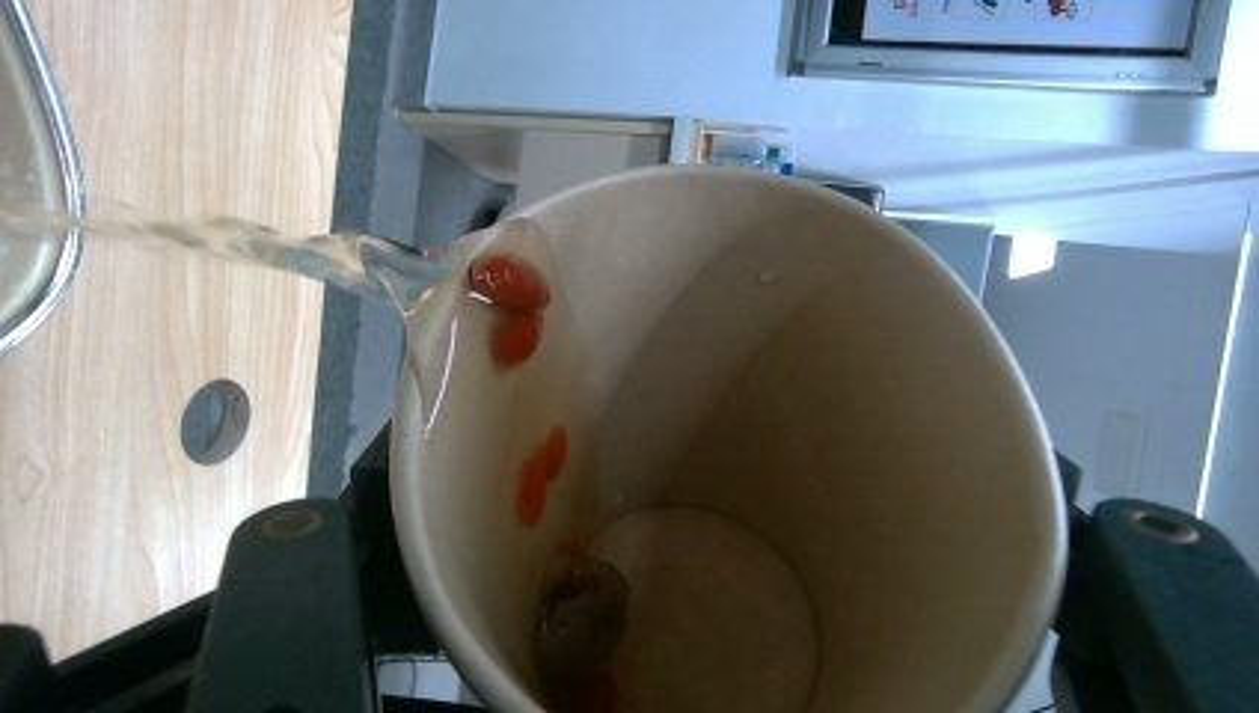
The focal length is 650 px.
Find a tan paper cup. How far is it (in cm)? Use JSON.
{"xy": [806, 482], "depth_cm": 13.1}
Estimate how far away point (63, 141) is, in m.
0.148
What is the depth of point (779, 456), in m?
0.136
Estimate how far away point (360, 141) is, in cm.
142.4
